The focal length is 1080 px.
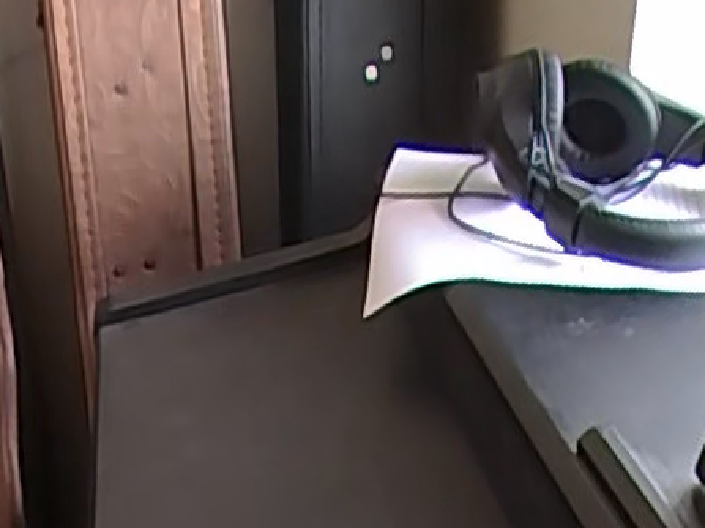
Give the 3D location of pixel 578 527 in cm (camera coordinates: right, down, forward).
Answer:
(9.3, 10.9, 44.2)

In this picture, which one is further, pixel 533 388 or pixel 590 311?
pixel 590 311

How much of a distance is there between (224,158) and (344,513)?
24.07 inches

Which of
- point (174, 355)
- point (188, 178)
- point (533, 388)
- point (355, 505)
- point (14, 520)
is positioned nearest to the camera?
point (533, 388)

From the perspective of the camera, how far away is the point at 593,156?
2.461 ft

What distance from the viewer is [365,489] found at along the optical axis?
55.2 centimetres

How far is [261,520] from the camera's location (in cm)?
55.1

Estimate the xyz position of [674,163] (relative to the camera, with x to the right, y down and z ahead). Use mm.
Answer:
(215, -67, 716)

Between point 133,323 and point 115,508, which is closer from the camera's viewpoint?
point 115,508

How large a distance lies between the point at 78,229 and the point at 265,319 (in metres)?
0.405

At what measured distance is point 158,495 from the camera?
0.580m

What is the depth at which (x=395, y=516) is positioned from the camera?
526 millimetres

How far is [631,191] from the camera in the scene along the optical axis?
2.368 ft

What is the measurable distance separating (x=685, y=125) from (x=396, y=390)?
11.00 inches

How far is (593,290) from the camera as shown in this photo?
0.601m

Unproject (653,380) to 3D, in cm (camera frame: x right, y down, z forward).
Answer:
(13.9, 5.4, 49.4)

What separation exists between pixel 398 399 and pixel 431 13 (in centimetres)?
63.6

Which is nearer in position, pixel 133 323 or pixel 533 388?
pixel 533 388

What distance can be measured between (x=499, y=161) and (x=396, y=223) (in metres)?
0.078

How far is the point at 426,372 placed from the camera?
60.0 cm

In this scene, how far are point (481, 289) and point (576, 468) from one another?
17.8 cm

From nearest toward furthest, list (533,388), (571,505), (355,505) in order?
(571,505)
(533,388)
(355,505)

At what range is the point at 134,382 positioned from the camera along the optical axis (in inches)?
26.18
